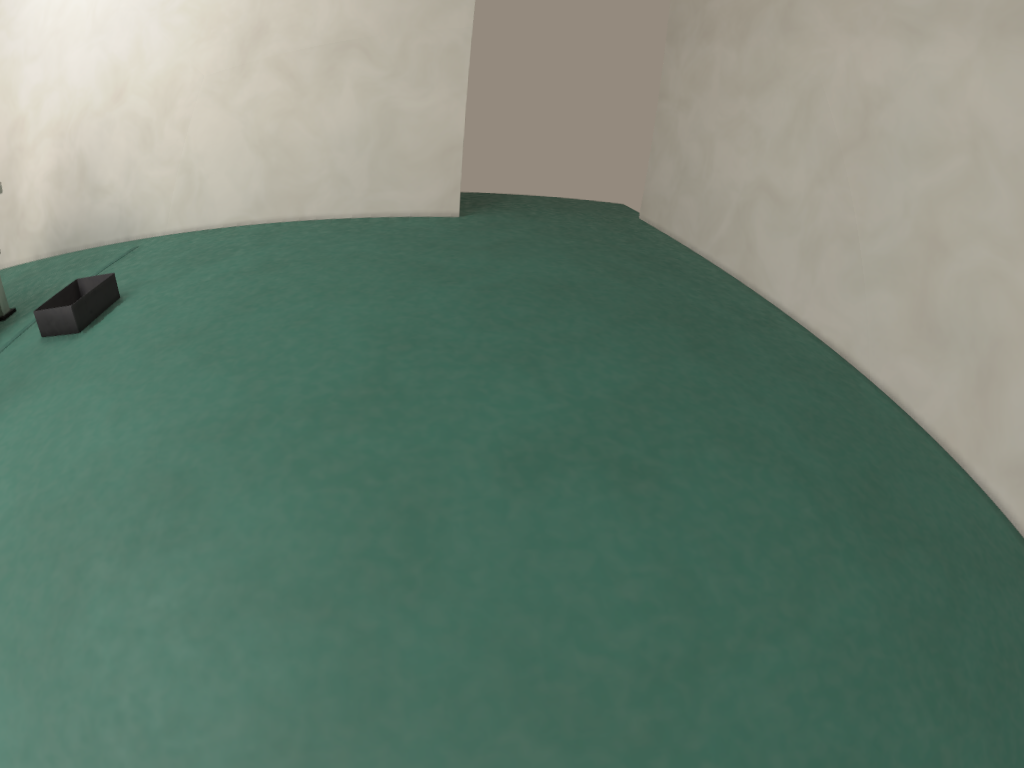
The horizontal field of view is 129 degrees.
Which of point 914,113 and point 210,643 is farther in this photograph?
point 914,113

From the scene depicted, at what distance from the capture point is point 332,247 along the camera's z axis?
2372 mm

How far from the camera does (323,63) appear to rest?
2327 millimetres

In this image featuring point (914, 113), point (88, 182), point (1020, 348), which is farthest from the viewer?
point (88, 182)

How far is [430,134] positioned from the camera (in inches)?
108.99

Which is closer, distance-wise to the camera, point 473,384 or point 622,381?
point 473,384

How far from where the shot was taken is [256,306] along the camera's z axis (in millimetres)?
1670

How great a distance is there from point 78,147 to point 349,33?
2375 millimetres

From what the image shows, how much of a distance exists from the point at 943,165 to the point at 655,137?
265.3cm

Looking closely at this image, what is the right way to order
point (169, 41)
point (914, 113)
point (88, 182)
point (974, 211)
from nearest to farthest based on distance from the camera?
point (974, 211), point (914, 113), point (169, 41), point (88, 182)

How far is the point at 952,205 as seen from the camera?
108.8 cm

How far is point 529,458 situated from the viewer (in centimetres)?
108.1

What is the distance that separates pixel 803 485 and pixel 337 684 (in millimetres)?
1192

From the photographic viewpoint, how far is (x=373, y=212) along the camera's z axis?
2.999 metres

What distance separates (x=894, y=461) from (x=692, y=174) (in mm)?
2544

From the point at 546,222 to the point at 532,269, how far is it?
1.159 m

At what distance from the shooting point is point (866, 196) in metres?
1.530

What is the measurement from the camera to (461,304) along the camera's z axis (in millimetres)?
1805

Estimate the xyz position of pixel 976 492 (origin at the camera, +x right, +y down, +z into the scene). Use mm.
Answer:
(1708, 399, 1012)

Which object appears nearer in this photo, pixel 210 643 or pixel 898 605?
pixel 210 643

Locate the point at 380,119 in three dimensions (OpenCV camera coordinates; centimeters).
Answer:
(-89.1, -179.2, 264.0)

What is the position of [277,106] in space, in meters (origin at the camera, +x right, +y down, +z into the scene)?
(-1.598, -1.891, 2.415)

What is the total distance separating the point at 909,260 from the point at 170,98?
4449 mm
